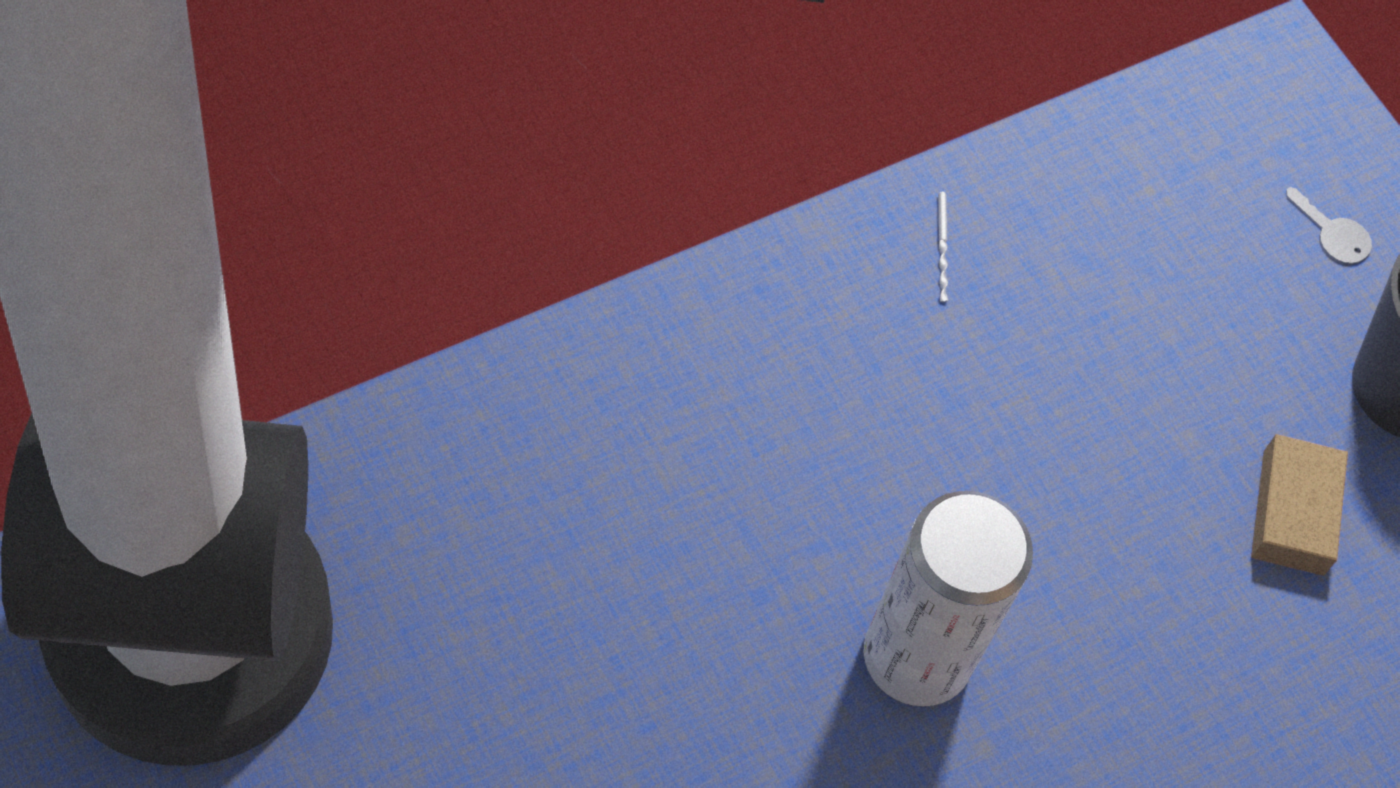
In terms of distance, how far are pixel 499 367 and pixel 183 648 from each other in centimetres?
25.7

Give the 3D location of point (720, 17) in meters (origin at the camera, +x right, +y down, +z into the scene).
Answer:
(0.020, -0.361, 2.127)

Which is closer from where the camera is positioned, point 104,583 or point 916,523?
point 104,583

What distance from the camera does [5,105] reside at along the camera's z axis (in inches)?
25.58

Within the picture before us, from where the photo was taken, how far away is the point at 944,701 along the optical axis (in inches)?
41.03

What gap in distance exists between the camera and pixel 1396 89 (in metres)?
2.163

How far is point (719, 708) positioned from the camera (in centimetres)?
103.6

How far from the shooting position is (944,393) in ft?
3.695

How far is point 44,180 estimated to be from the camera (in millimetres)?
676

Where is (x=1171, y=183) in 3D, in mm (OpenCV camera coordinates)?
(255, -114, 1200)

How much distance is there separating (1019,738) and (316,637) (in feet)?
1.084

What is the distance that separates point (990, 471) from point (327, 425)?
32.9 cm

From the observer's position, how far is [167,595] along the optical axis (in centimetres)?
88.4

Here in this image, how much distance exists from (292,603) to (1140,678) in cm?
40.4

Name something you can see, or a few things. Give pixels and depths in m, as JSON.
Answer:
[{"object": "key", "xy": [1335, 233], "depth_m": 1.191}, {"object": "can", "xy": [947, 597], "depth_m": 0.931}]

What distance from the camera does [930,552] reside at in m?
0.936

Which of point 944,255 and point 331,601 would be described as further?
point 944,255

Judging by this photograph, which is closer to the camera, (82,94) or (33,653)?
(82,94)
